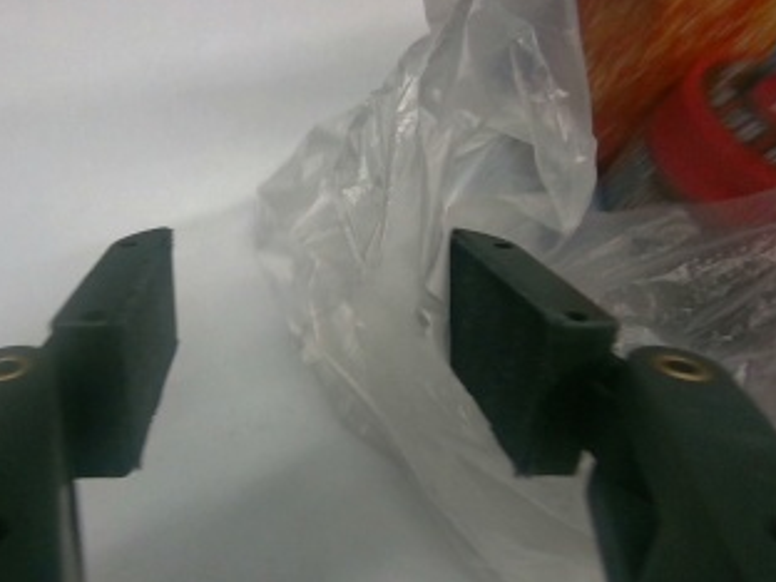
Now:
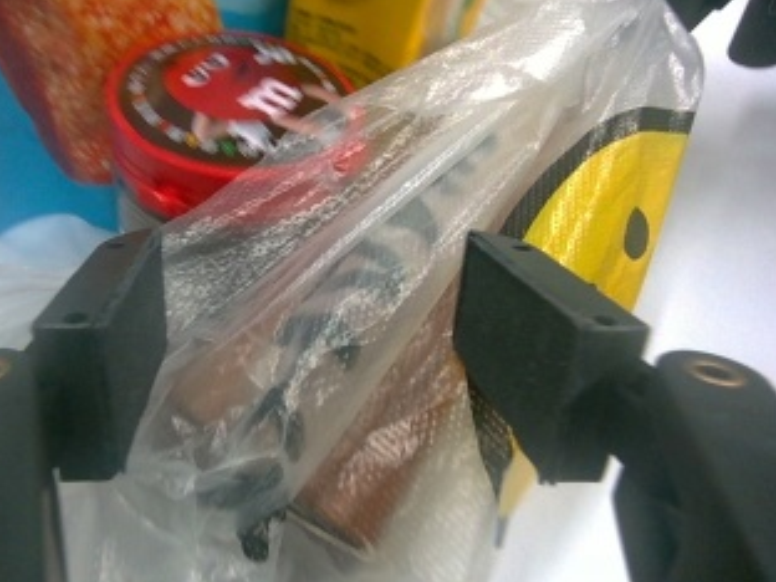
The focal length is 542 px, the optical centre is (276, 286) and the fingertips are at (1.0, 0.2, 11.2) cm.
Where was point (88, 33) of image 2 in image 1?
[663, 34]
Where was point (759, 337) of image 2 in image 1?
out of view
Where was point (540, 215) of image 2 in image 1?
out of view
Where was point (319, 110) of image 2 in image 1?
out of view
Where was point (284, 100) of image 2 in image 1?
out of view
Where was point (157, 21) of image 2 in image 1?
[723, 37]
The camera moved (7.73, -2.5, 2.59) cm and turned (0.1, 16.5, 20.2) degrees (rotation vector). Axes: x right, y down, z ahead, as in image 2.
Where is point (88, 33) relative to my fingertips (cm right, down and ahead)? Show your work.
In image 1: (663, 34)
Lens distortion: small
Without the rotation = (663, 34) rotated by (-0.1, -16.5, -20.2) degrees = (374, -14)
Parallax in x = 374 - 88 = 286 px
Pixels from centre = 374 - 276 = 98 px
Depth = (focal length * move right - pixels from centre * move ahead) / parallax = (542 * 7.73 - 98 * 2.59) / 286 = (4189.66 - 253.82) / 286 = 3935.84 / 286 = 13.8 cm
Right of the camera = (x - centre x) * depth / focal length = (88 - 276) * 13.8 / 542 = -4.8 cm
Down from the camera = (y - centre y) * depth / focal length = (33 - 286) * 13.8 / 542 = -6.4 cm
From the fingertips = (right, down, depth) - fingertips = (-4.8, -6.4, 13.8) - (1.0, 0.2, 11.2) = (-5.8, -6.6, 2.6) cm
Between the fingers? no
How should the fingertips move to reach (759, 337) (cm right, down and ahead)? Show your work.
In image 1: out of view, so can't triangulate
Depth ≈ 21.0 cm
Right of the camera ≈ 19.0 cm
Down from the camera ≈ 2.0 cm
From the fingertips = (right, down, depth) - fingertips = (19.0, 2.0, 21.0) - (1.0, 0.2, 11.2) = (18.0, 1.8, 9.8) cm
Between the fingers? no
